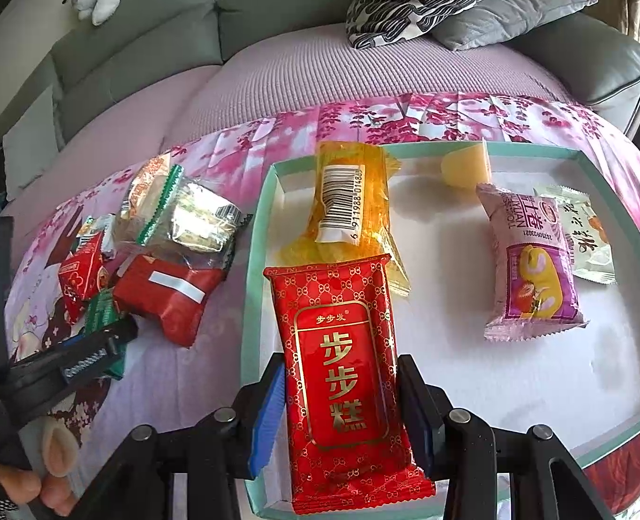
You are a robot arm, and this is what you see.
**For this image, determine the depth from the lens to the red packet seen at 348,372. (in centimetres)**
Roughly 10.3 cm.

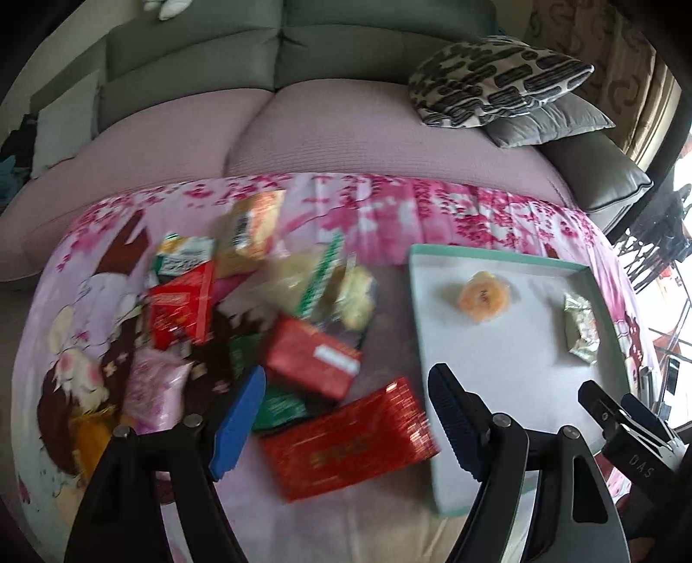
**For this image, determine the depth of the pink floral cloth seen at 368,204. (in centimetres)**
Roughly 30.9 cm.

